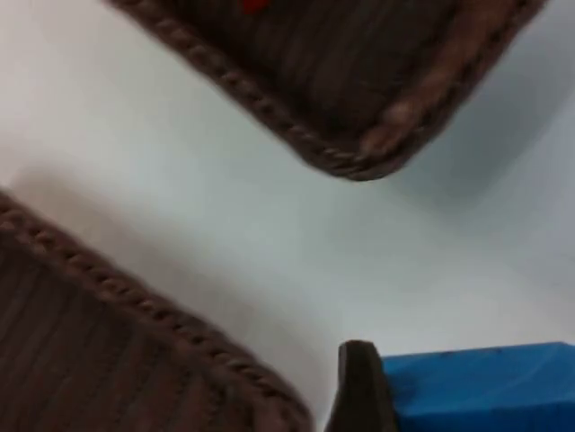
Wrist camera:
<question>Pick the farther one: pixel column 249, row 336 or the blue cube near column 482, row 386.</question>
<answer>pixel column 249, row 336</answer>
<question>In three-dimensional space, how far apart are pixel column 229, row 257 and the blue cube near column 482, row 386?</question>
<answer>approximately 9.7 in</answer>
<question>quick q: pixel column 52, row 86 under 6 in from the cam? (yes/no)</question>
<answer>no</answer>
<question>What's the depth of pixel column 544, row 320 in this frame?</question>
<answer>approximately 12.2 in</answer>
<question>What is the depth value of pixel column 66, row 355?</question>
<answer>approximately 13.2 in</answer>
<question>dist pixel column 66, row 355 to pixel column 249, row 336?</question>
<answer>approximately 4.4 in</answer>
<question>How far away from the viewer does pixel column 451, row 128 sit?</question>
<answer>approximately 13.1 in</answer>
